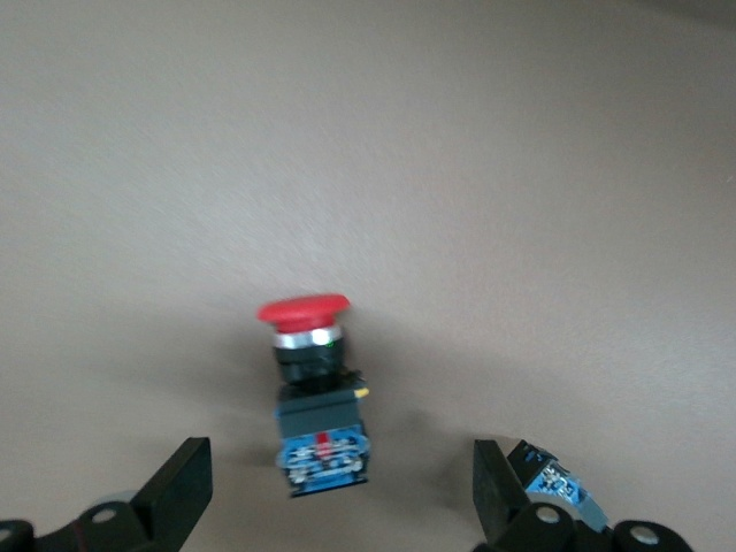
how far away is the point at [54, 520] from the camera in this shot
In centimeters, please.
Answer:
18.9
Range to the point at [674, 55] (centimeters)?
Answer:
23.3
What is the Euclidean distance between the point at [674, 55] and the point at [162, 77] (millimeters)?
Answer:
258
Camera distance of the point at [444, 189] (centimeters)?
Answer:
21.6
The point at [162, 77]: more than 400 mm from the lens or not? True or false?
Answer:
False
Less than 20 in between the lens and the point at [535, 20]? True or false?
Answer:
True
